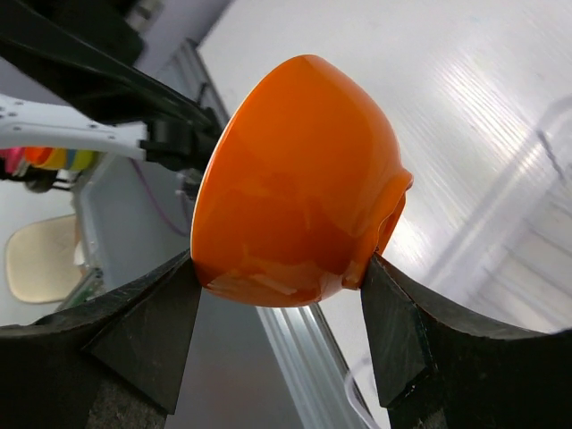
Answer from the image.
**Question:** Which is at a greater distance from the camera, pixel (407, 120) or pixel (537, 233)?
**Answer:** Pixel (407, 120).

**Question:** Need depth of pixel (173, 287) from the camera.
**Answer:** About 4.4 in.

**Question:** Where along the depth axis is pixel (455, 404), counting from the camera?
**Answer:** About 2.5 in.

**Question:** In this image, is pixel (37, 298) over 80 in away from the camera?
**Answer:** No.

**Question:** How far is pixel (223, 209) from where the picture was taken?
**Answer:** About 4.5 in.

**Question:** please estimate depth for pixel (91, 222)
**Answer:** About 36.3 in.

**Question:** I want to know how far pixel (407, 120) is from pixel (91, 222).
**Answer:** About 33.3 in.

**Question:** From pixel (223, 209), how far is pixel (173, 287)?
**Answer:** About 1.2 in.

